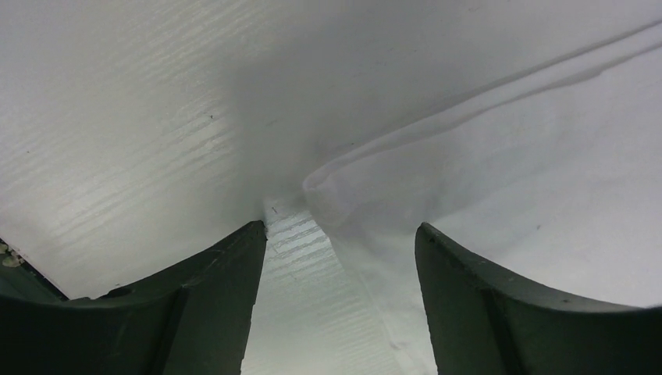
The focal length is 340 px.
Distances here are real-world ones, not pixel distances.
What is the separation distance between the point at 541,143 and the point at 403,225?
68mm

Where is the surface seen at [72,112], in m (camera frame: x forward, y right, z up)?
(0.123, -0.098, 0.028)

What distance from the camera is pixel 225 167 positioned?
0.136 metres

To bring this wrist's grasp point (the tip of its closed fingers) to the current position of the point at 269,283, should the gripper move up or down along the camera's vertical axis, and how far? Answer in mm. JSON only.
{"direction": "down", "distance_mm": 26}

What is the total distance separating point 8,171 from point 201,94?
0.083 metres

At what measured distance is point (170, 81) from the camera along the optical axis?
0.399 feet

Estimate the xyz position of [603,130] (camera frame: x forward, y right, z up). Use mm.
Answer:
(141, 113, 24)

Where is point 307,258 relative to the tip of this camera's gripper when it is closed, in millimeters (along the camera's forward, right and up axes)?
(8, -14, -14)

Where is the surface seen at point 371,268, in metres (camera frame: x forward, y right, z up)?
(0.162, 0.017, -0.039)

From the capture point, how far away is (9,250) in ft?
0.475

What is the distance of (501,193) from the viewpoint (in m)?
0.150

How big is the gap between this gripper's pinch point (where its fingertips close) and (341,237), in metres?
0.006

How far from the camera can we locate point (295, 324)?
174 mm

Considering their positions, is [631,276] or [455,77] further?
[631,276]

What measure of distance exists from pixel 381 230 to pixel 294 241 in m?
0.040

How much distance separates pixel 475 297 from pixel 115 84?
0.446 ft

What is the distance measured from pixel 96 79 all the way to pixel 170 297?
0.094m

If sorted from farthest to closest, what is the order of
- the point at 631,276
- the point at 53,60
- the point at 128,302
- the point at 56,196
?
the point at 631,276
the point at 56,196
the point at 53,60
the point at 128,302

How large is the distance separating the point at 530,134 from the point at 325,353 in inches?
5.87

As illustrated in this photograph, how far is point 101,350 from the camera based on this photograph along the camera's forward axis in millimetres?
54

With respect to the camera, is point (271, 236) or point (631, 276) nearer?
point (271, 236)

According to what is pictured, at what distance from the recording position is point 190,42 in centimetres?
11.7

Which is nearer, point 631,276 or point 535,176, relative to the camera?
point 535,176

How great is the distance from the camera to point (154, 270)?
0.505ft

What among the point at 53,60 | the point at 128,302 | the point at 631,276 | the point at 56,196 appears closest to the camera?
the point at 128,302

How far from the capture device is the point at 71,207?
0.139m

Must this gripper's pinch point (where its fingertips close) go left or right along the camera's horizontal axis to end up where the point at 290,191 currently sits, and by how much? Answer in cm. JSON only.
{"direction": "left", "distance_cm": 2.0}
